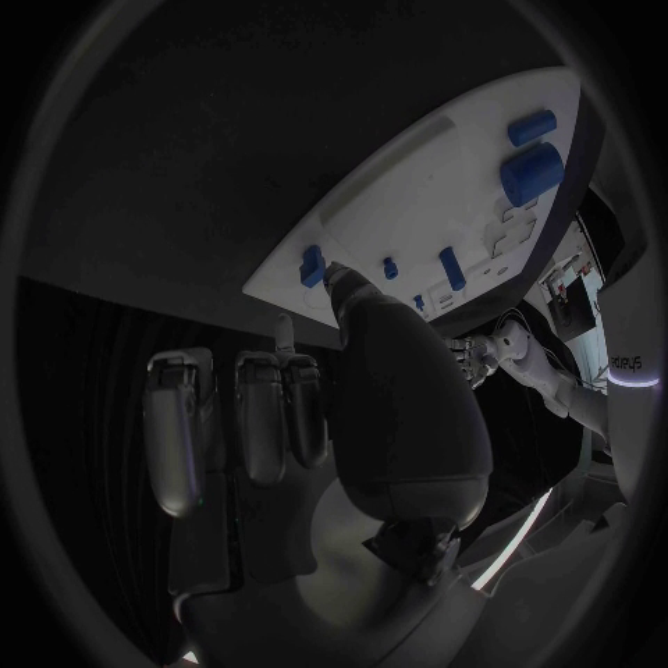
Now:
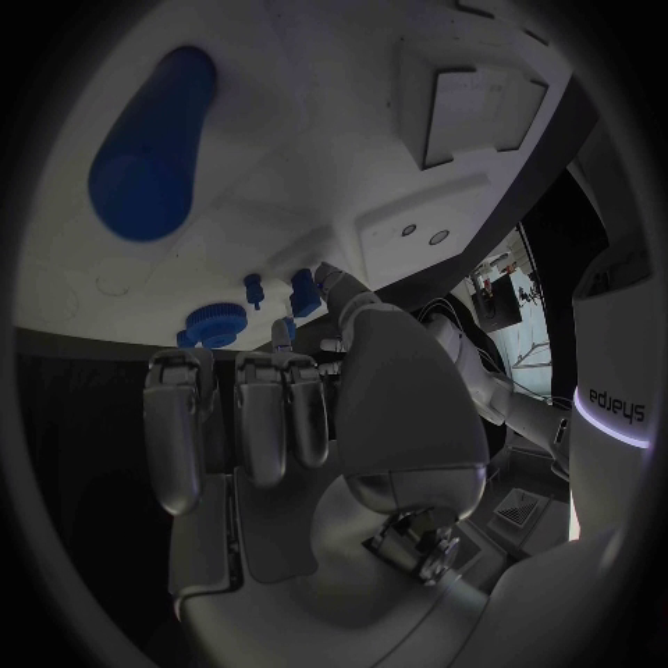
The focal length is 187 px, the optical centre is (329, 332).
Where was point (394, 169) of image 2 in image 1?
[481, 252]
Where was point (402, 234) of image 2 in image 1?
[483, 273]
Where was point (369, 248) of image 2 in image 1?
[469, 281]
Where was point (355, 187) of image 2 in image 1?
[467, 261]
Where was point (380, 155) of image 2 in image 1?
[476, 250]
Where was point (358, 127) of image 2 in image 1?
[471, 246]
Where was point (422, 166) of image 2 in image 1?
[491, 258]
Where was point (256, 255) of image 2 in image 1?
[426, 286]
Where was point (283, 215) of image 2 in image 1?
[442, 272]
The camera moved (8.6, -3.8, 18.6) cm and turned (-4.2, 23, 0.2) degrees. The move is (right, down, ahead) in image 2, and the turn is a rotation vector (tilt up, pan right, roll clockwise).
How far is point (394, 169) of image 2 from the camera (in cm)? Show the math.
Match in image 1: (481, 252)
Lens distortion: too large to triangulate
Depth ~ 8.7 cm
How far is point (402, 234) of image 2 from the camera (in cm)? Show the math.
Match in image 1: (483, 273)
Lens distortion: too large to triangulate
Depth ~ 13.7 cm
